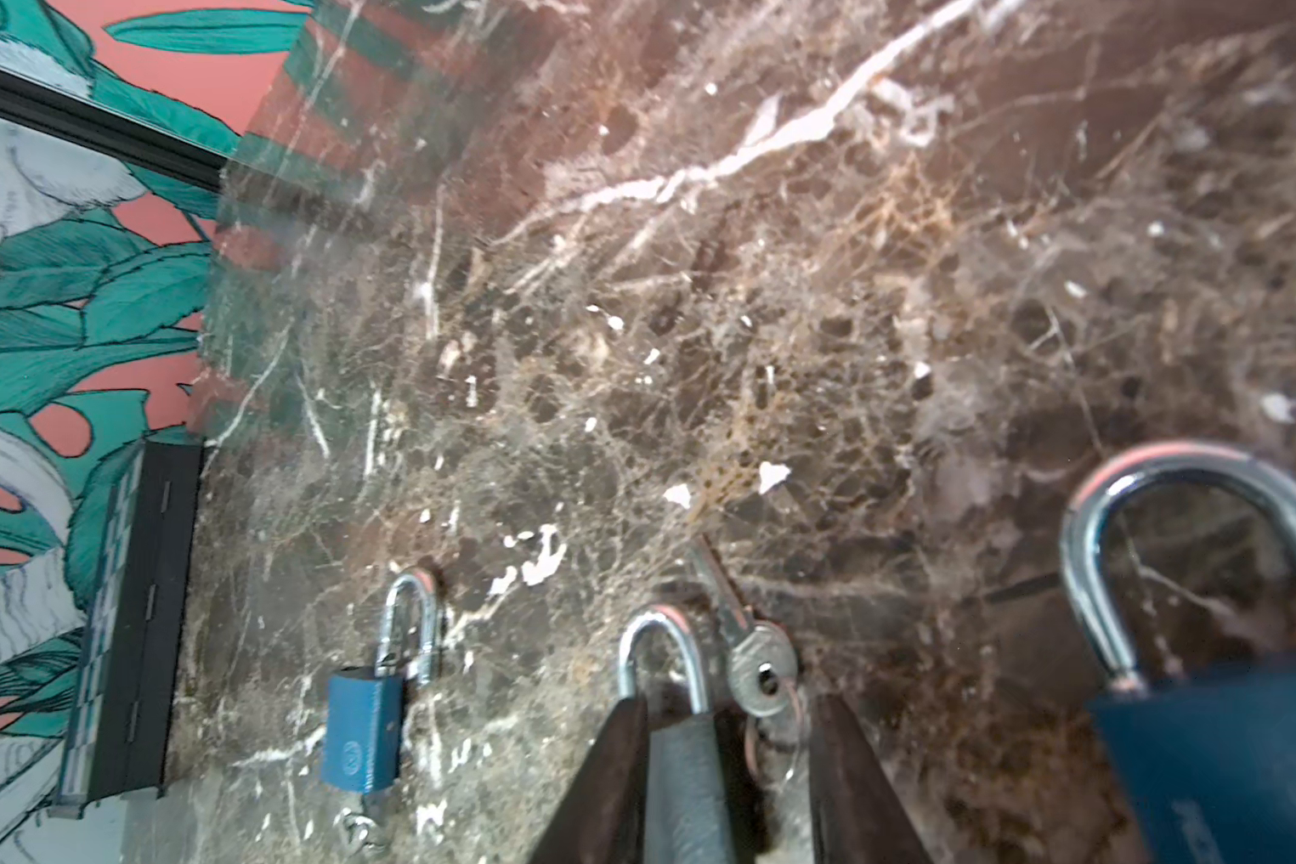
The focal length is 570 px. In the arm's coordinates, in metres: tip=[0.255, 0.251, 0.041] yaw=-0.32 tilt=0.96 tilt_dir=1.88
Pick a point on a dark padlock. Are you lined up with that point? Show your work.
Dark padlock: at (687, 803)
Where the gripper would land if lowered vertically: (804, 696)
Offset right in the image ≈ -0.020 m
Offset up in the image ≈ -0.019 m
Image right, in the arm's axes = (cos(yaw), sin(yaw)) = (cos(-0.32), sin(-0.32)) = (0.949, -0.315)
Image up, in the arm's axes = (-sin(yaw), cos(yaw)) = (0.315, 0.949)
Move = offset right × image right + offset up × image up = -0.020 × (0.949, -0.315) + (-0.019) × (0.315, 0.949) = (-0.025, -0.012) m
Goal = tip + move = (0.255, 0.251) + (-0.025, -0.012) = (0.230, 0.239) m
Distance to move = √((-0.025)² + (-0.012)²) = 0.028 m
Lined up (within 0.02 m)? 0.028 ≥ 0.02, so no
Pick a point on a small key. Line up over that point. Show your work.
Small key: at (760, 644)
Where the gripper would land if lowered vertically: (804, 696)
Offset right in the image ≈ -0.008 m
Offset up in the image ≈ 0.009 m
Image right, in the arm's axes = (cos(yaw), sin(yaw)) = (cos(-0.32), sin(-0.32)) = (0.949, -0.315)
Image up, in the arm's axes = (-sin(yaw), cos(yaw)) = (0.315, 0.949)
Move = offset right × image right + offset up × image up = -0.008 × (0.949, -0.315) + 0.009 × (0.315, 0.949) = (-0.005, 0.011) m
Goal = tip + move = (0.255, 0.251) + (-0.005, 0.011) = (0.250, 0.262) m
Distance to move = √((-0.005)² + 0.011²) = 0.012 m
Lined up before moving (within 0.02 m)? 0.012 < 0.02, so yes
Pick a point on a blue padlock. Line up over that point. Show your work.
Blue padlock: at (364, 690)
Where the gripper would land if lowered vertically: (804, 696)
Offset right in the image ≈ -0.175 m
Offset up in the image ≈ -0.018 m
Image right, in the arm's axes = (cos(yaw), sin(yaw)) = (cos(-0.32), sin(-0.32)) = (0.949, -0.315)
Image up, in the arm's axes = (-sin(yaw), cos(yaw)) = (0.315, 0.949)
Move = offset right × image right + offset up × image up = -0.175 × (0.949, -0.315) + (-0.018) × (0.315, 0.949) = (-0.172, 0.038) m
Goal = tip + move = (0.255, 0.251) + (-0.172, 0.038) = (0.083, 0.289) m
Distance to move = √((-0.172)² + 0.038²) = 0.176 m
Lined up before moving (within 0.02 m)? 0.176 ≥ 0.02, so no
